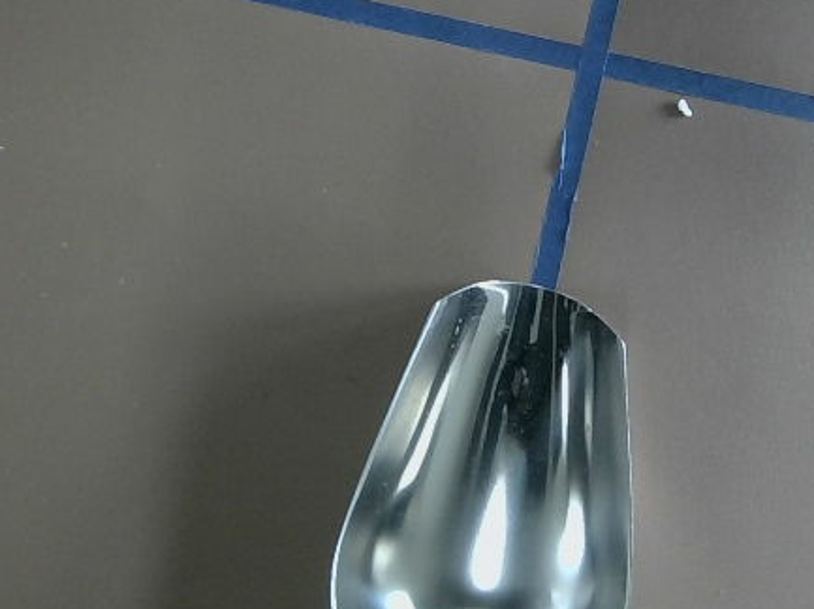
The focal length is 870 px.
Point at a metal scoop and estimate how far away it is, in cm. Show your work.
Position in the image: (489, 523)
Opposite edges: (363, 472), (628, 472)
Apparent span = 628 - 363 = 265 px
Real span ≈ 9.3 cm
Distance from the camera = focal length × real span / apparent span = 870 × 9.3 / 265 = 30.5 cm
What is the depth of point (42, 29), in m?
0.336
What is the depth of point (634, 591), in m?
0.324
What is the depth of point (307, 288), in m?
0.330
